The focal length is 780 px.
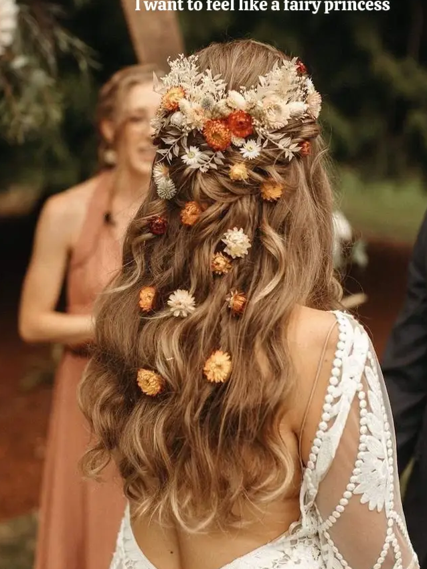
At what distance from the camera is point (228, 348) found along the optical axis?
59.5 inches

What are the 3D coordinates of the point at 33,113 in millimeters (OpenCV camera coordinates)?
(-809, -771, 3514)

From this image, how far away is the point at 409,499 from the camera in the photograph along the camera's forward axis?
93.3 inches

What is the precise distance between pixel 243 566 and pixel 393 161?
15.0ft

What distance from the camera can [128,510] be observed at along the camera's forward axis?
1.88 m

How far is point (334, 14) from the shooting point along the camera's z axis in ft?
18.4

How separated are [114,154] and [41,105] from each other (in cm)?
77

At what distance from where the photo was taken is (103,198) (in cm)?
299

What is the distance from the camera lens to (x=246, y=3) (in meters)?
5.04

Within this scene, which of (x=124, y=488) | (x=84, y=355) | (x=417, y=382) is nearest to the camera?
(x=124, y=488)

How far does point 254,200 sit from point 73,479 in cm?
171

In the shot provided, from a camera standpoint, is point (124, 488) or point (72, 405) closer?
point (124, 488)

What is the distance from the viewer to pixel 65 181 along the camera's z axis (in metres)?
5.42

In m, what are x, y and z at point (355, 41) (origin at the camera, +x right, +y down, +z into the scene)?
(1.00, -1.72, 5.53)

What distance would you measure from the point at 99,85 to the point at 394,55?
228 centimetres

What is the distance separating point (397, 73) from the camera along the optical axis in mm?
5526

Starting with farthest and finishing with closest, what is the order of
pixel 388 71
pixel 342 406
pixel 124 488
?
pixel 388 71 → pixel 124 488 → pixel 342 406

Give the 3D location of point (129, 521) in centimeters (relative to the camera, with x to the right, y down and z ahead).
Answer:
(-20, 57, 189)

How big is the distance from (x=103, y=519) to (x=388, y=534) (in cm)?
147

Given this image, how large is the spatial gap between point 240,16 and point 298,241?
4.16 meters

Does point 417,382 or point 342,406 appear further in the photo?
point 417,382

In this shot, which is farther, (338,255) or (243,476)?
(338,255)

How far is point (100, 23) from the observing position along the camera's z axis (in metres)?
5.56
